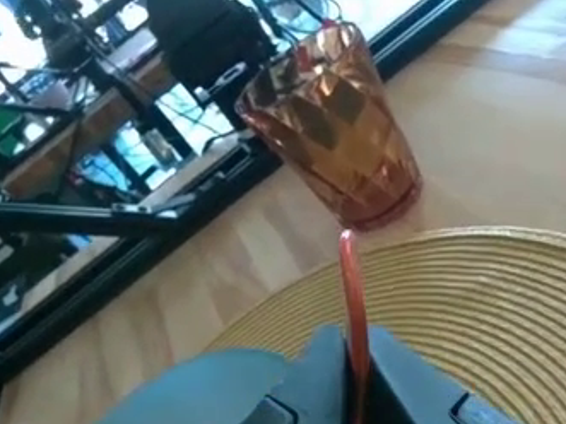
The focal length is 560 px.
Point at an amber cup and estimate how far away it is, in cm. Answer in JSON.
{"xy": [313, 108], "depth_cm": 31.5}
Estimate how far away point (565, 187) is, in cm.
30.1
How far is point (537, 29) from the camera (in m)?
0.439
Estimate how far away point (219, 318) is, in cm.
40.2
